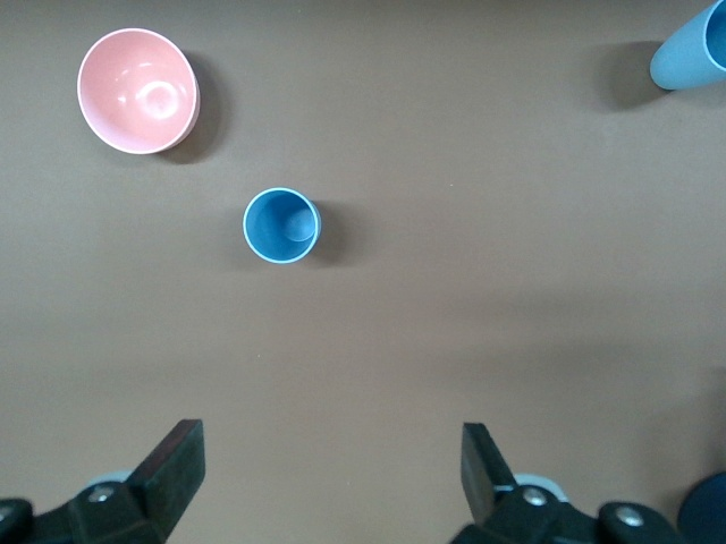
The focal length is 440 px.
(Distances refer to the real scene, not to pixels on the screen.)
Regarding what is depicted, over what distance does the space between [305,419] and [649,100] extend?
0.600 metres

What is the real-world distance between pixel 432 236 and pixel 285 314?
0.218 m

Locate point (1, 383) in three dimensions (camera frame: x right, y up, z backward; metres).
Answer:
(-0.505, -0.153, -0.603)

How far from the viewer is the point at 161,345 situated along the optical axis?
1.938 ft

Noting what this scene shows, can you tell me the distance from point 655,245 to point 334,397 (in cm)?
46.2

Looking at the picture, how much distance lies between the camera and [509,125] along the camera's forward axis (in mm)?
538

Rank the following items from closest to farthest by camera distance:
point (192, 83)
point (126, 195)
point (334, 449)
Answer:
point (192, 83) < point (126, 195) < point (334, 449)

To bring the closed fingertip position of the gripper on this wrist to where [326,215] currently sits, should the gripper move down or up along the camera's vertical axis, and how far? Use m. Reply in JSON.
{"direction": "up", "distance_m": 0.133}

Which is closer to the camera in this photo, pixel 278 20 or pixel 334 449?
pixel 278 20

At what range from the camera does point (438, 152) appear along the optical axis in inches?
21.46

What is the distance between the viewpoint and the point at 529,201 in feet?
1.810

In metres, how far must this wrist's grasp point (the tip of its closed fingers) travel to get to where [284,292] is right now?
0.425

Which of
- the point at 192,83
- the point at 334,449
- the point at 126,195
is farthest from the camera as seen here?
the point at 334,449

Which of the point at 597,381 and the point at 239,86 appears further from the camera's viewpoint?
the point at 597,381

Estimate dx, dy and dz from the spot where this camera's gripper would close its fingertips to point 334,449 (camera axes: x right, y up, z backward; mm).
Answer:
(-33, -184, -444)

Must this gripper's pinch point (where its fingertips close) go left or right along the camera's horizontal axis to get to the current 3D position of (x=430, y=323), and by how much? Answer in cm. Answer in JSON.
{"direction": "right", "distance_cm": 9.6}

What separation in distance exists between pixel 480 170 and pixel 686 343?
1.180ft

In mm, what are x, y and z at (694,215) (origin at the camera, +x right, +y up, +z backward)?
(416, 73, -550)

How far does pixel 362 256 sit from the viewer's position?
56.7cm

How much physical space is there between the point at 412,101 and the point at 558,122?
182 mm

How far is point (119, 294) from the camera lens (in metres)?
0.581

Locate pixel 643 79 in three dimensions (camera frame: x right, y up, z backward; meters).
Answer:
(0.337, 0.236, -0.528)

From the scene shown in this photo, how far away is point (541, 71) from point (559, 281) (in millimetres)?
261

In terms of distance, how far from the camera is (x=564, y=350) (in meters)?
0.580

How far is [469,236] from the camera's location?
560 mm

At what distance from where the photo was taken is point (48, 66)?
53.9 centimetres
